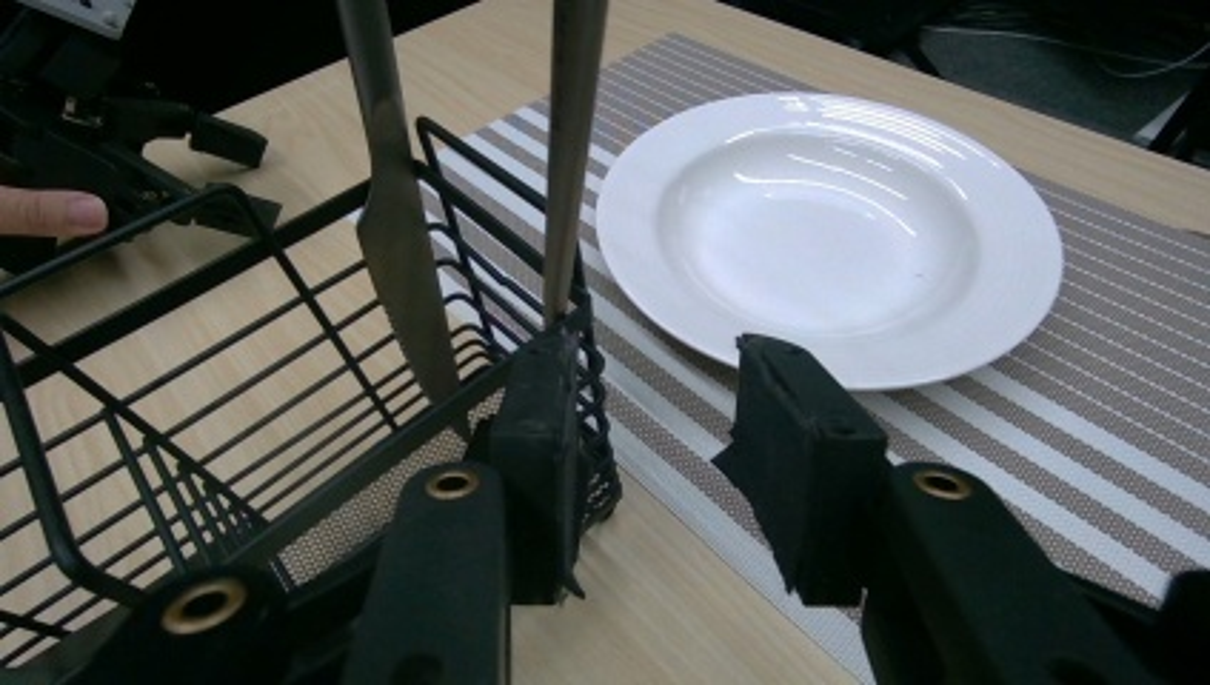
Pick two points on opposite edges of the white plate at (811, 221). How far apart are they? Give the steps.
Real size ≈ 20.6 cm
Edges: (600, 191), (1058, 287)
Size in the image = √((1058 − 600)² + (287 − 191)²) = 468 px
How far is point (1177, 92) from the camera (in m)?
1.461
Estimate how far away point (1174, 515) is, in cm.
22.9
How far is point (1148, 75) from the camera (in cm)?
149.2
